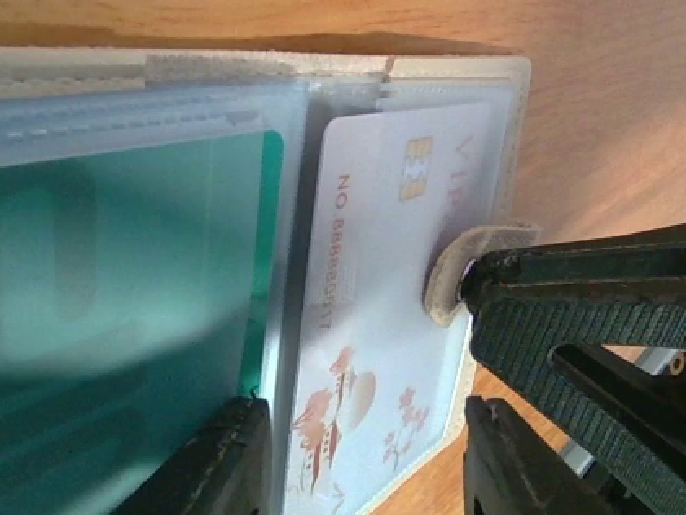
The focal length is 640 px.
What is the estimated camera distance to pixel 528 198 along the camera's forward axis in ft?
0.569

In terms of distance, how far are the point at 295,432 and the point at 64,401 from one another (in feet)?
0.156

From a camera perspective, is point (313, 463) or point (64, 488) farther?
point (313, 463)

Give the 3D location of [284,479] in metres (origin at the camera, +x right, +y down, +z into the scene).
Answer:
(-0.010, 0.038, 0.113)

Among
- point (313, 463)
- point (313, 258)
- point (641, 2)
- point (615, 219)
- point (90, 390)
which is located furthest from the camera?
point (615, 219)

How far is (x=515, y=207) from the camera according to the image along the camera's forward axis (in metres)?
0.169

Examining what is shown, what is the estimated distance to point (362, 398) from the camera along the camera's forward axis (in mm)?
125

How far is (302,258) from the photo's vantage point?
9.5 cm

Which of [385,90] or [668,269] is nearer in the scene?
[385,90]

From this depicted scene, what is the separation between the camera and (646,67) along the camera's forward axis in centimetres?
21.0

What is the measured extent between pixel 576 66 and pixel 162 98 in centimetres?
13.2

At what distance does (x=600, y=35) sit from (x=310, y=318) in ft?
0.418

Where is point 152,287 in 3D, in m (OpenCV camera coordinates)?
(-0.022, 0.003, 0.075)

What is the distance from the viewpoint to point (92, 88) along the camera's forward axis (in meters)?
0.068

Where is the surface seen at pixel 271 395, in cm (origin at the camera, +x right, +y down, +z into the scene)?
(-1.1, 2.2, 10.3)

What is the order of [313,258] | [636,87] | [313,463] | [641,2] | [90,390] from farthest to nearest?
[636,87], [641,2], [313,463], [313,258], [90,390]

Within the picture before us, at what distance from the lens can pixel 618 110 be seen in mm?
204

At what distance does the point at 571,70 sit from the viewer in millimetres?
165

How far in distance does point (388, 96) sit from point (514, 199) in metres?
0.076

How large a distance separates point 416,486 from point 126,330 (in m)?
0.131

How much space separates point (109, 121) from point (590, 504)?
6.4 centimetres

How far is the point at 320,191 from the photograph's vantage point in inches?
3.60

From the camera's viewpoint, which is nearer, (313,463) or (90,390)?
(90,390)
